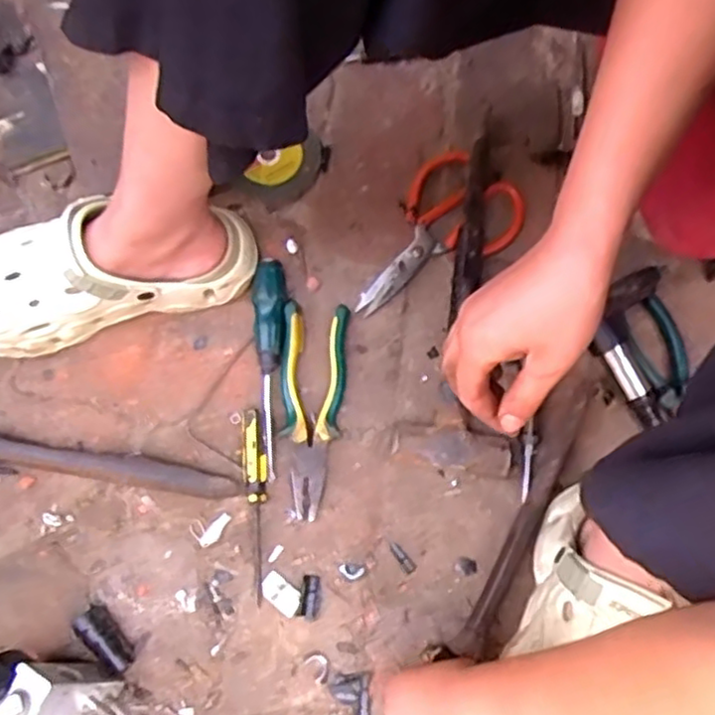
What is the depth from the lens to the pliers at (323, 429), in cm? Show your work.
Opposite edges: (349, 309), (295, 518)
Physical size parallel to the image plane ≈ 19.1 cm
Apparent size = √((349 - 295)² + (518 - 309)²) = 216 px
Focal length ≈ 690 px
Depth = focal length · physical size / apparent size = 690 · 19.1 / 216 = 61.0 cm
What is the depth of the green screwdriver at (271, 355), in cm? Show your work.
Opposite edges: (268, 259), (268, 480)
Physical size parallel to the image plane ≈ 19.6 cm
Apparent size = 480 - 259 = 221 px
Depth = focal length · physical size / apparent size = 690 · 19.6 / 221 = 61.2 cm
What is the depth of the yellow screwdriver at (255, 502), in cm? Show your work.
Opposite edges: (248, 410), (261, 602)
Physical size parallel to the image plane ≈ 16.5 cm
Apparent size = √((261 - 248)² + (602 - 410)²) = 192 px
Depth = focal length · physical size / apparent size = 690 · 16.5 / 192 = 59.3 cm
